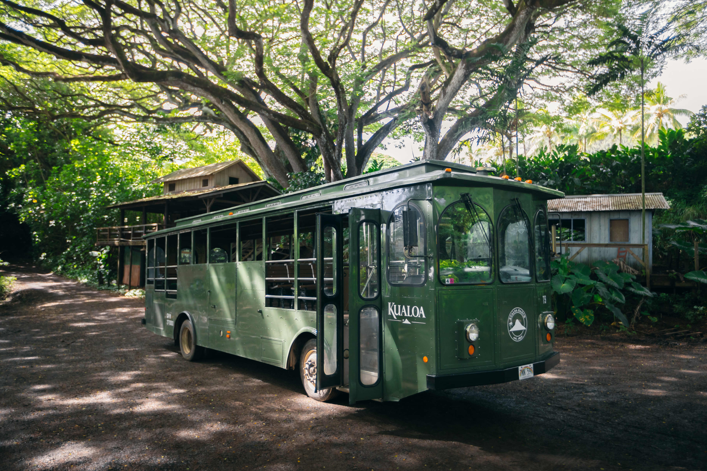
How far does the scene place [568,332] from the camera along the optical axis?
1207 cm

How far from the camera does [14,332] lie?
13.1 metres

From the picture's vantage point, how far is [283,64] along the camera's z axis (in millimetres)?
16781

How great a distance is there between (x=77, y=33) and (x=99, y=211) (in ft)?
53.1

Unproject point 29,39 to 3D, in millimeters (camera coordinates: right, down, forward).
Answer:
(-9096, -5503, 14070)

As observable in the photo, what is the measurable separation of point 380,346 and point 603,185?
17.2 m

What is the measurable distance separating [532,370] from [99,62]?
15.1 meters

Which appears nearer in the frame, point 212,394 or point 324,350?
point 324,350

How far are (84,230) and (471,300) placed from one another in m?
29.5

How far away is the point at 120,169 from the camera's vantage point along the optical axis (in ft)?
101

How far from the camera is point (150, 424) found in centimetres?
580

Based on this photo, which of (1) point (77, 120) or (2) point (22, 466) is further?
(1) point (77, 120)

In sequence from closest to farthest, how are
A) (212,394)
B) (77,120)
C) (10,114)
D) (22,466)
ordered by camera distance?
1. (22,466)
2. (212,394)
3. (77,120)
4. (10,114)

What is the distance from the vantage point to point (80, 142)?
30.4 meters

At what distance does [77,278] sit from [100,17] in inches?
651

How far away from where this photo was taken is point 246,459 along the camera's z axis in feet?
15.5

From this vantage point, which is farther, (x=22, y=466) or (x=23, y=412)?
(x=23, y=412)

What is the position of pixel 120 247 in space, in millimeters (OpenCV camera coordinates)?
(-11724, 626, 25234)

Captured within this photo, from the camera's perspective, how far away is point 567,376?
813cm

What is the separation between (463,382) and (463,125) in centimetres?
1325

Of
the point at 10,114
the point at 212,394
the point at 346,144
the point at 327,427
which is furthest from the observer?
the point at 10,114

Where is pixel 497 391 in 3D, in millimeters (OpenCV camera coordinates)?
(2079, 2260, 7230)

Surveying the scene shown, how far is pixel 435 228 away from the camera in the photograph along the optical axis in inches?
209
